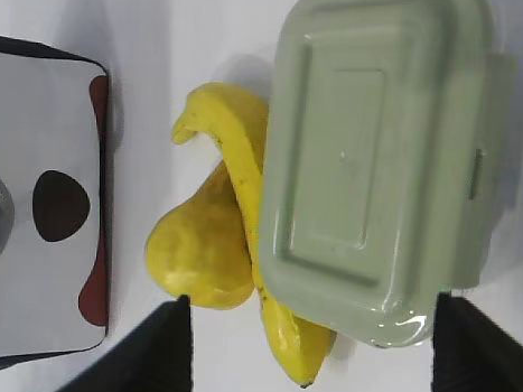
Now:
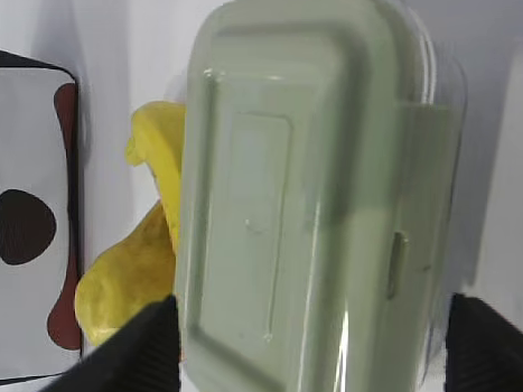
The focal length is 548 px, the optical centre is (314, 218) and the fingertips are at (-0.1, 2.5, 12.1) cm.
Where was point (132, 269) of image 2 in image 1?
[204, 220]
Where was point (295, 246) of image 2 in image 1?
[389, 168]
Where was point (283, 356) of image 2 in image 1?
[377, 256]
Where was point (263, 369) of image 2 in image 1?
[356, 270]
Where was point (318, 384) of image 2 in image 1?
[412, 272]
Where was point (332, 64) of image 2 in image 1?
[428, 25]
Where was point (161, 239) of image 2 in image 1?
[224, 196]
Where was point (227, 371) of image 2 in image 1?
[319, 280]
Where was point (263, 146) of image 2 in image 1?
[359, 94]
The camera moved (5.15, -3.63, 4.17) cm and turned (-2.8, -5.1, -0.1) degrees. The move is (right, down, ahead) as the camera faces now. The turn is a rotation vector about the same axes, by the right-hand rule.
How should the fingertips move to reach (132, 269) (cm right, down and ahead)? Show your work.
Match in image 1: (204, 220)
Lens distortion: small
Without the rotation = (204, 220) rotated by (2.8, 5.1, 0.1) degrees = (254, 193)
Disparity in x = 254 - 132 = 122 px
Pixels from centre = 254 - 314 = -60 px
Depth = (focal length * move right - pixels from centre * move ahead) / disparity = (548 * 5.15 - (-60) * 4.17) / 122 = (2822.2 - (-250.2)) / 122 = 3072.4 / 122 = 25.2 cm
Right of the camera = (x - centre x) * depth / focal length = (132 - 314) * 25.2 / 548 = -8.4 cm
Down from the camera = (y - centre y) * depth / focal length = (269 - 218) * 25.2 / 548 = 2.3 cm
From the fingertips = (right, down, depth) - fingertips = (-8.4, 2.3, 25.2) - (-0.1, 2.5, 12.1) = (-8.3, -0.2, 13.1) cm
Would the fingertips close on that exact spot? no
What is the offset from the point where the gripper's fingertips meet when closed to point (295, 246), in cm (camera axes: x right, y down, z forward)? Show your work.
Match in image 1: (389, 168)
Lens distortion: small
Without the rotation = (389, 168) rotated by (2.8, 5.1, 0.1) degrees = (440, 140)
Disparity in x = 440 - 295 = 145 px
Pixels from centre = 440 - 314 = 126 px
Depth = (focal length * move right - pixels from centre * move ahead) / disparity = (548 * 5.15 - 126 * 4.17) / 145 = (2822.2 - 525.42) / 145 = 2296.78 / 145 = 15.8 cm
Right of the camera = (x - centre x) * depth / focal length = (295 - 314) * 15.8 / 548 = -0.5 cm
Down from the camera = (y - centre y) * depth / focal length = (246 - 218) * 15.8 / 548 = 0.8 cm
From the fingertips = (right, down, depth) - fingertips = (-0.5, 0.8, 15.8) - (-0.1, 2.5, 12.1) = (-0.4, -1.7, 3.7) cm
Would the fingertips close on that exact spot? no
